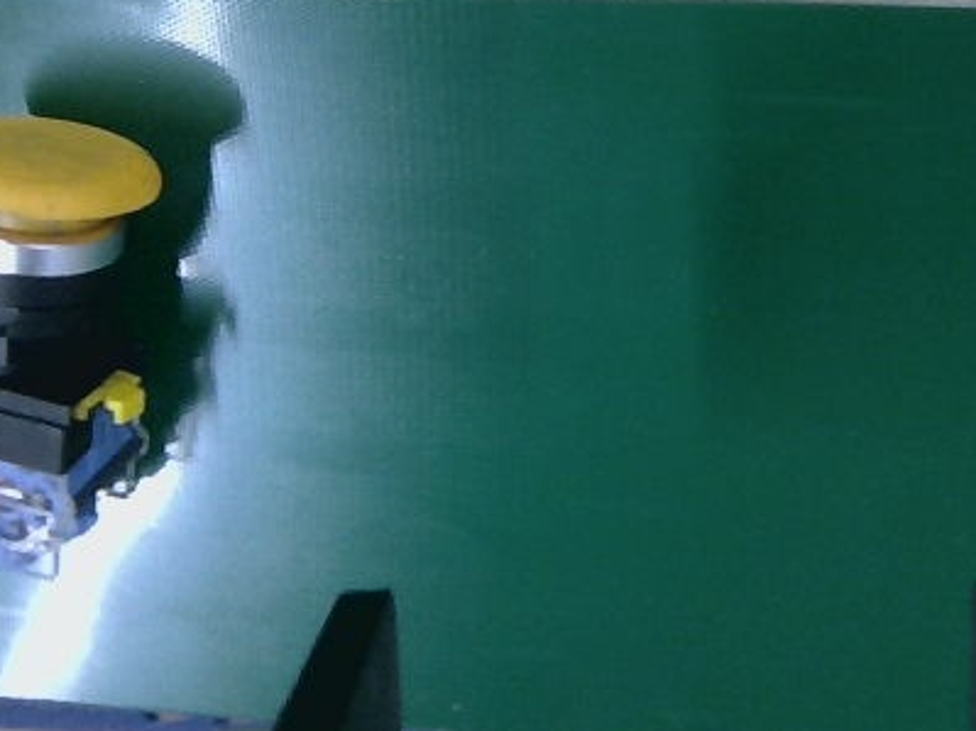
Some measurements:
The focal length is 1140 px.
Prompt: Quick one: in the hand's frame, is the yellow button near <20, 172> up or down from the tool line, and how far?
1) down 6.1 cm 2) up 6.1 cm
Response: 2

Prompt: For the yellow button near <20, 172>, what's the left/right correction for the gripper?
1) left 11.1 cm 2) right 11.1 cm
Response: 1

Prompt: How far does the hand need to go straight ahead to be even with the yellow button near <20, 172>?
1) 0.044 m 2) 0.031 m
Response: 1

